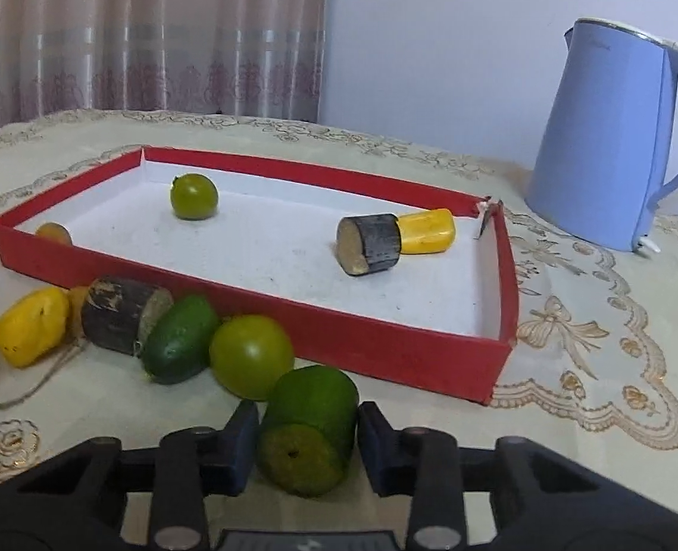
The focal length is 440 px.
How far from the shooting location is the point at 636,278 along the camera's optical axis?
34.3 cm

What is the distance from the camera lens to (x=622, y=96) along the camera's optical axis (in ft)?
1.129

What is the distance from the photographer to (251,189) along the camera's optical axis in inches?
14.60

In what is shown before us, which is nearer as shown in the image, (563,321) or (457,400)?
(457,400)

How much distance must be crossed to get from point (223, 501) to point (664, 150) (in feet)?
1.568

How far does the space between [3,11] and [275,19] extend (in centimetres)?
79.8

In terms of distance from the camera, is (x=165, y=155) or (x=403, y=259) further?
(x=165, y=155)

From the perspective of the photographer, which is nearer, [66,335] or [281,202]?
[66,335]

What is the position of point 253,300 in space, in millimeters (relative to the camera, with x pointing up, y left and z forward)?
(-11, 37, 189)

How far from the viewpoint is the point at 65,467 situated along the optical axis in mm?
68

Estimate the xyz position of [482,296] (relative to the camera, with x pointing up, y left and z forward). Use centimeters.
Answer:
(-1.2, -9.0, 26.8)

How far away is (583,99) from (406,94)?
923mm

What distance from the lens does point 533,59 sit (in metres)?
0.992

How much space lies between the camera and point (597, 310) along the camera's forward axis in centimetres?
28.0

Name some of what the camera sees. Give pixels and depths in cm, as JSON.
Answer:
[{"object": "cucumber", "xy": [177, 339], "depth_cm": 17.4}, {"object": "green tomato", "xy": [252, 355], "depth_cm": 16.8}, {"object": "counter", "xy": [589, 377], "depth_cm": 21.7}, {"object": "dark stub", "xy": [121, 312], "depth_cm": 17.6}, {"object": "red tray", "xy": [261, 306], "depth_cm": 18.9}, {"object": "dark-and-yellow stub", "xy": [394, 241], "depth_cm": 27.0}]

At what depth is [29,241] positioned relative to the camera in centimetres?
21.6

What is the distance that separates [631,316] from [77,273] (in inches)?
14.65

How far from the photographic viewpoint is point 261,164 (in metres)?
0.366
